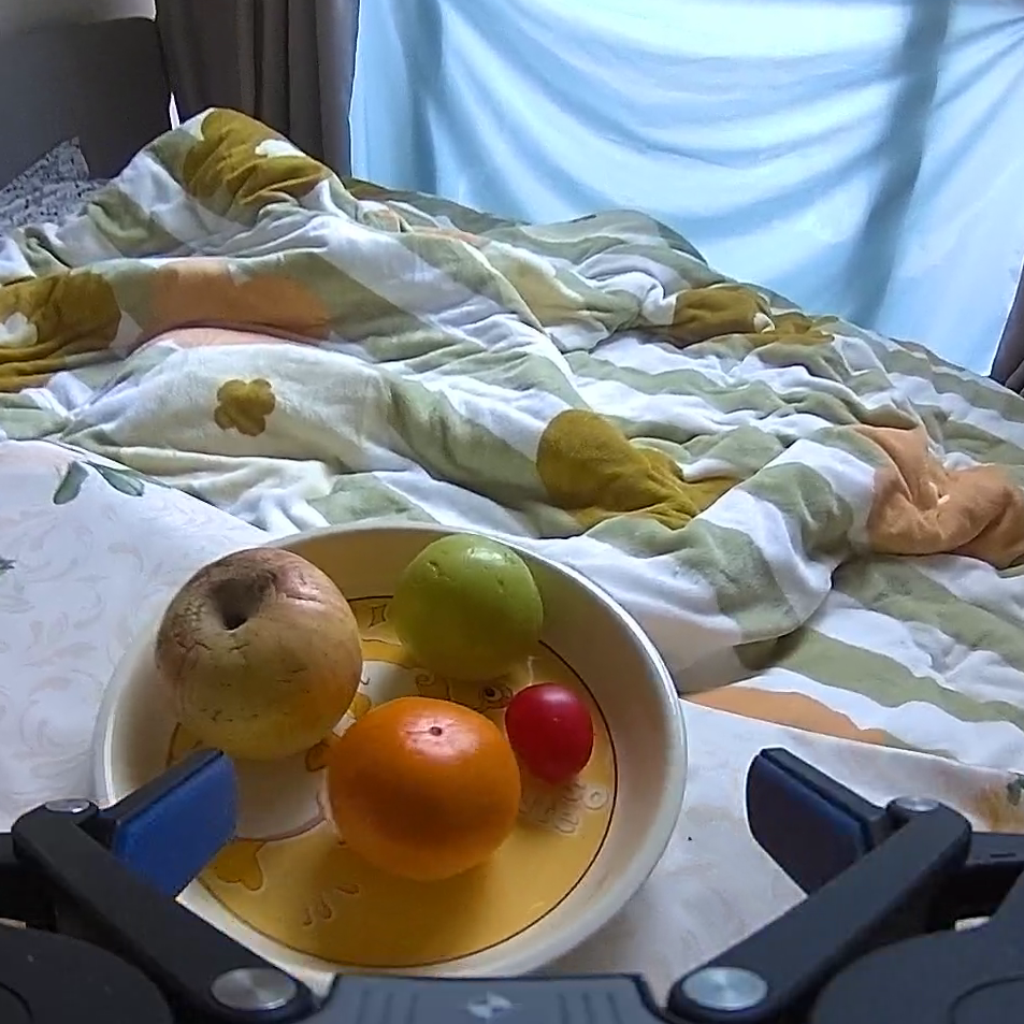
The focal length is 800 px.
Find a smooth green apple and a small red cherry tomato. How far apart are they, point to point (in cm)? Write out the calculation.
Smooth green apple: pixel (466, 608), depth ~ 27.8 cm
Small red cherry tomato: pixel (549, 731), depth ~ 26.3 cm
Offset in the image plane ~ 4.9 cm
Depth offset = 27.8 - 26.3 = 1.5 cm
Distance = sqrt(offset in the image plane**2 + depth offset**2) = sqrt(4.9**2 + 1.5**2) = 5.1 cm
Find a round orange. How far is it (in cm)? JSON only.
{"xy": [423, 787], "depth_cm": 21.7}
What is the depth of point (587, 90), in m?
1.249
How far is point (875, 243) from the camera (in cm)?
117.5
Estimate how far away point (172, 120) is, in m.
1.425
